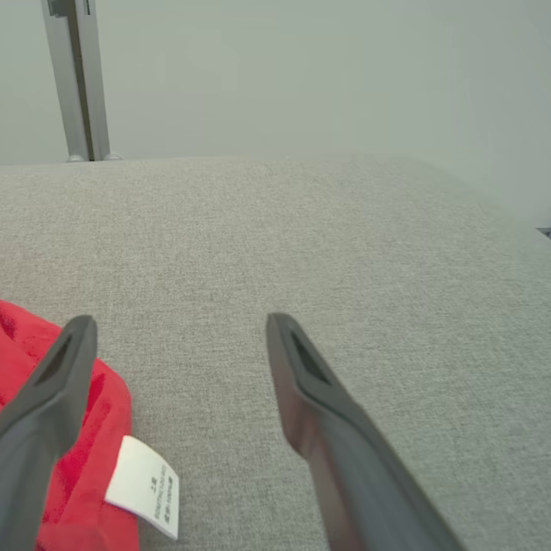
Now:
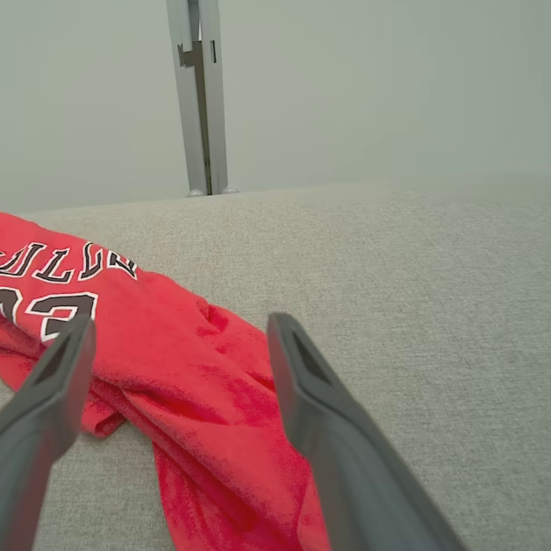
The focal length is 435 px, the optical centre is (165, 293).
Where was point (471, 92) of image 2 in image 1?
[346, 69]
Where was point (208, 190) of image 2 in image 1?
[89, 156]
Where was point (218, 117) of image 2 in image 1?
[96, 76]
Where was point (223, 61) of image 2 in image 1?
[97, 13]
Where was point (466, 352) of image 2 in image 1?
[265, 345]
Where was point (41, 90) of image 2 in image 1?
out of view
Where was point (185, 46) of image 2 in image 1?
out of view
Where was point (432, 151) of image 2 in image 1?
[310, 126]
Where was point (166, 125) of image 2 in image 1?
[39, 82]
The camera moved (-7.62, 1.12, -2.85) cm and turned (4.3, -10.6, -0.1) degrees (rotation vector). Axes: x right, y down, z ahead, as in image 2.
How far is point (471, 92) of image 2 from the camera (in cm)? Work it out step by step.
Same point in image 1: (346, 69)
Lens distortion: too large to triangulate
Depth by eye ≈ 72.6 cm
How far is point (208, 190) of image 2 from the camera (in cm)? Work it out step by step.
Same point in image 1: (89, 156)
Lens distortion: small
With the camera's turn undone = (89, 156) rotated by (-4.3, 10.6, 0.1) degrees = (171, 193)
Disparity in x = 171 − 208 = -37 px
Pixels from centre = 171 − 165 = 6 px
Depth = (focal length × move right − pixels from centre × move ahead) ÷ disparity = (435 × (-7.62) − 6 × (-2.85)) ÷ (-37) = (-3314.7 − (-17.1)) ÷ (-37) = -3297.6 ÷ (-37) = 89.1 cm
